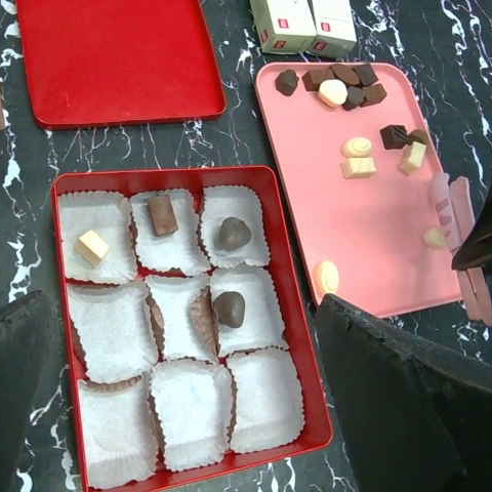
Suppose the image is cut in two down the middle and only the left piece is saved. Is the part of the red box near (126, 181) in the saved piece? yes
If I push the pink tray near (365, 219) from its right side, will it move toward the centre or away from the centre of the photo? toward the centre
